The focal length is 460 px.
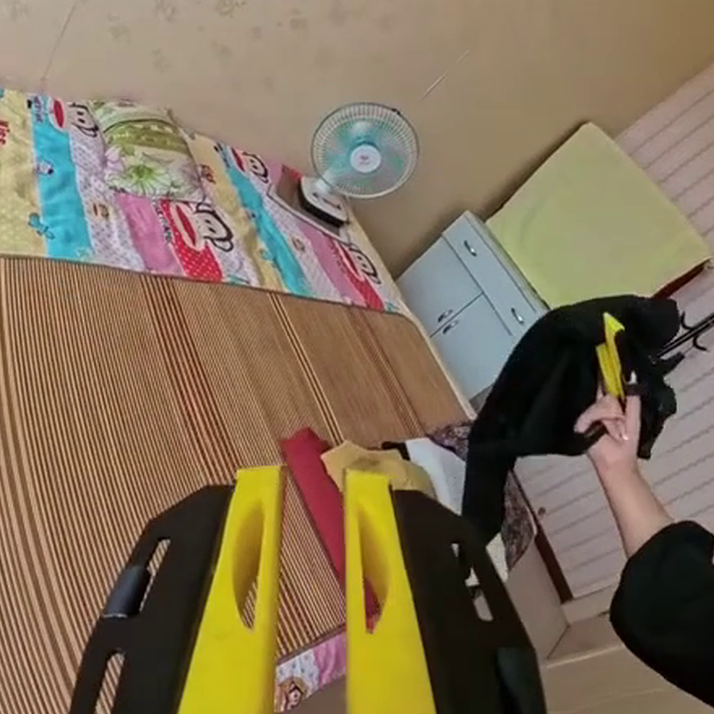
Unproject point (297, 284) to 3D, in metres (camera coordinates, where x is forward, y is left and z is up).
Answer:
(1.516, 0.191, 0.241)

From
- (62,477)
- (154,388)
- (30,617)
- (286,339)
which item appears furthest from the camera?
(286,339)

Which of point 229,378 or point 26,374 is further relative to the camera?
point 229,378

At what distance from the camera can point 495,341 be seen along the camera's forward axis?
2.799 m

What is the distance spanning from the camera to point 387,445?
1159 mm

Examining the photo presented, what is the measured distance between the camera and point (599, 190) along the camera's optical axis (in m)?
2.700

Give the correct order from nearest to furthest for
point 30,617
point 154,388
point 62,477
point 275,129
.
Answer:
point 30,617 → point 62,477 → point 154,388 → point 275,129

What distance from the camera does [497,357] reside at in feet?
8.899

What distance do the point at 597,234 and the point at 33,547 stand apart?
10.284ft

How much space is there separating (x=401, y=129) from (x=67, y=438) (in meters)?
1.668

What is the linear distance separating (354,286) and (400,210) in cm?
126.4

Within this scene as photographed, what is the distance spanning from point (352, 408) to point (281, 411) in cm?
25.4

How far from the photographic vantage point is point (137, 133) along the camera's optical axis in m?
1.370

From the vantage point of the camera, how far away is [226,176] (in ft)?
5.622

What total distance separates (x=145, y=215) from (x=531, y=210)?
8.275 feet

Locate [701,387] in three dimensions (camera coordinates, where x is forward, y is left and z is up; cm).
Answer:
(246.2, -217.7, -5.3)

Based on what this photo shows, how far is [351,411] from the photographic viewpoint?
122.6 cm

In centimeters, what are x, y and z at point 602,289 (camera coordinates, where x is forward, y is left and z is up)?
(264.3, -149.8, 47.6)

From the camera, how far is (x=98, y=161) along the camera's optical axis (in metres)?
1.263

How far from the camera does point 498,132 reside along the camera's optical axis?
8.535 feet

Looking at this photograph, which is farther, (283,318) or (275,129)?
(275,129)

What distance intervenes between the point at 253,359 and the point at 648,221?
2.623m

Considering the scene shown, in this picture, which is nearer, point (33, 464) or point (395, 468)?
point (33, 464)
